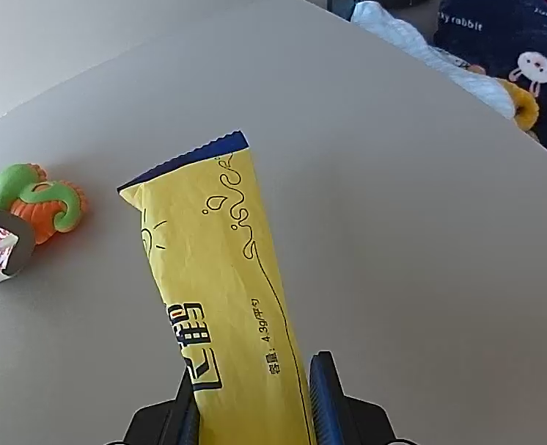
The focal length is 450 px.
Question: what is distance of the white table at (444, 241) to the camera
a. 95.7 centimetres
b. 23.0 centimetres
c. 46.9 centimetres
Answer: b

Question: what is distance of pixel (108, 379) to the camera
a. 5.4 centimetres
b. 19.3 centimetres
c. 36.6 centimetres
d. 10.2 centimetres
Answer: b

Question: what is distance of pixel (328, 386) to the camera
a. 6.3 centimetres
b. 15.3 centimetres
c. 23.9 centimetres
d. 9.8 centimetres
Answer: d

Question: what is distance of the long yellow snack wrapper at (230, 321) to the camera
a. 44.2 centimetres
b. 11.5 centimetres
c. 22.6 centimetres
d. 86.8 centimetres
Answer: b

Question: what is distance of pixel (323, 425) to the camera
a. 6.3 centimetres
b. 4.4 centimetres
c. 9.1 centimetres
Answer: c

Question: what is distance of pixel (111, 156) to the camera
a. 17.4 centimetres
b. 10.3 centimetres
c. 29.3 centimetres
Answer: c

